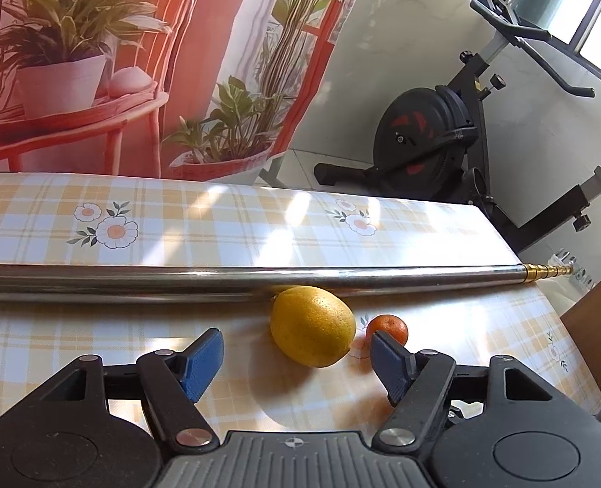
what's the real distance the spot at (x=331, y=385) to the spot at (x=455, y=238)
Approximately 33.1 cm.

what's the real distance the spot at (x=221, y=417) to the spot at (x=193, y=198)
Approximately 22.0 cm.

what's the real distance the spot at (x=85, y=479) to the spot at (x=408, y=190)
Approximately 130.8 cm.

From the viewpoint of this shot, is the spot at (x=221, y=417) under 12 cm away? (Y/N)
N

Depth reading at the spot at (x=408, y=190)?
124.6 cm, roughly.

